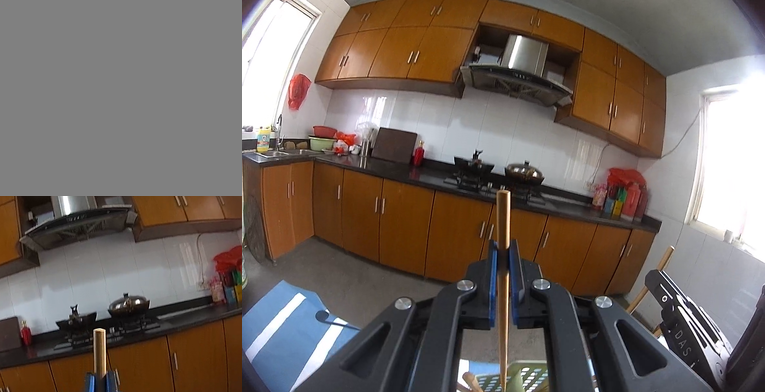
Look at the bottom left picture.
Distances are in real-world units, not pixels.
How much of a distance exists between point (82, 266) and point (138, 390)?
3.698 feet

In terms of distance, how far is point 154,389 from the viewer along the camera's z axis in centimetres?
122.2

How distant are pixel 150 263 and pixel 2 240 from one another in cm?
124.7

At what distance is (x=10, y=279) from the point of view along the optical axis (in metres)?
1.78

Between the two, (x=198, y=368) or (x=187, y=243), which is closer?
(x=198, y=368)

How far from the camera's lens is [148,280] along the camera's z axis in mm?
1828

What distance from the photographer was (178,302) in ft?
5.97

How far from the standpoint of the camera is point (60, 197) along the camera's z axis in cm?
151.4

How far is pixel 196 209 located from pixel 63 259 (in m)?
1.22

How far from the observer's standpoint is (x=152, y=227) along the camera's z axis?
152.7 cm

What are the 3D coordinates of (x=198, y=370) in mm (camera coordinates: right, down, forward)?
(518, 481, 1243)

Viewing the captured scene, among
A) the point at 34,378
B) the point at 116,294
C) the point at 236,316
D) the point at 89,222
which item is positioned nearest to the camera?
the point at 34,378

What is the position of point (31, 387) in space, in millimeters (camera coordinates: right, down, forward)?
(-578, 596, 1171)

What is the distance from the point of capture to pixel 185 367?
4.065ft

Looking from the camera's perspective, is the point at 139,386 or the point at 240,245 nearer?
the point at 139,386

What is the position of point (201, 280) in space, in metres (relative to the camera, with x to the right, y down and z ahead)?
(0.746, -0.146, 1.854)

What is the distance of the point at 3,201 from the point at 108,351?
4.825 feet

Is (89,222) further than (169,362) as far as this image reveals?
Yes

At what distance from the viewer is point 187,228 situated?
1.68 meters

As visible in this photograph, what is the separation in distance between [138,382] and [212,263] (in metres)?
1.32

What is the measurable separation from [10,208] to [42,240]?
15.90 inches

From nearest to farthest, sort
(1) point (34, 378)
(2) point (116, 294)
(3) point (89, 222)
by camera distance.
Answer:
(1) point (34, 378) < (3) point (89, 222) < (2) point (116, 294)

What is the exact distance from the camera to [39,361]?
118.6 cm
